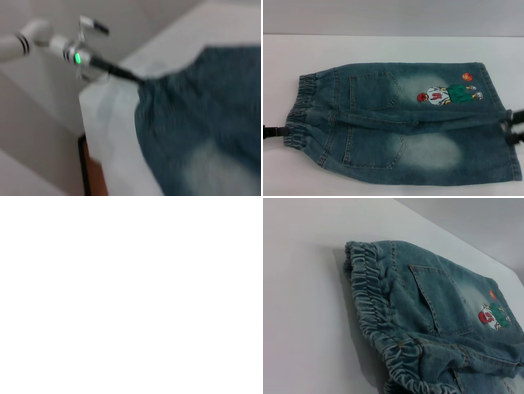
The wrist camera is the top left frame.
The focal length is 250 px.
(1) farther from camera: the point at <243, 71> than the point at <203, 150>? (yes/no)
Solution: Yes
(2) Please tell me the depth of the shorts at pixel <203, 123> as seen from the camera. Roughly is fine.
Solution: The shorts at pixel <203, 123> sits about 46 centimetres away.
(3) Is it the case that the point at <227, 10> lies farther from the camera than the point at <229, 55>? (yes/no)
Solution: Yes
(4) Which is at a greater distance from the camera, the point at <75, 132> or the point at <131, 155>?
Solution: That's the point at <75, 132>.
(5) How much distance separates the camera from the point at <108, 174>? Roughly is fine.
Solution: Roughly 51 centimetres from the viewpoint.
